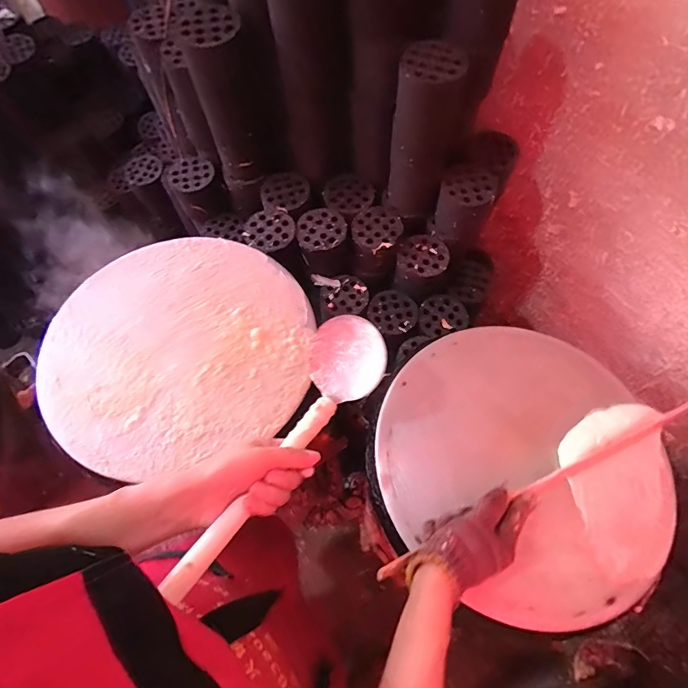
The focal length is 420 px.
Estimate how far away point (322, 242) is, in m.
0.788
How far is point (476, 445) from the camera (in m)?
0.506
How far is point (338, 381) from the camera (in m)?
0.376
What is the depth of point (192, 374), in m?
0.584
